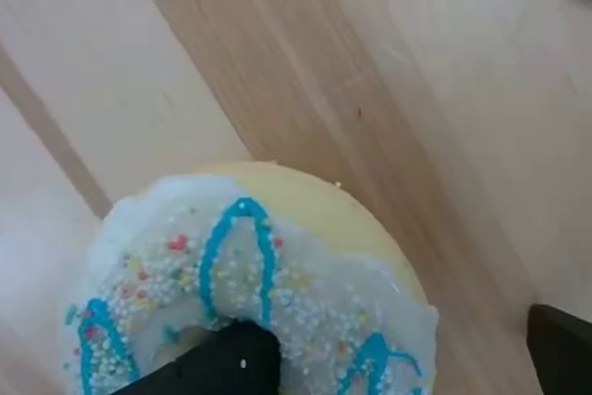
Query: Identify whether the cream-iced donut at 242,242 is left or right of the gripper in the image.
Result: left
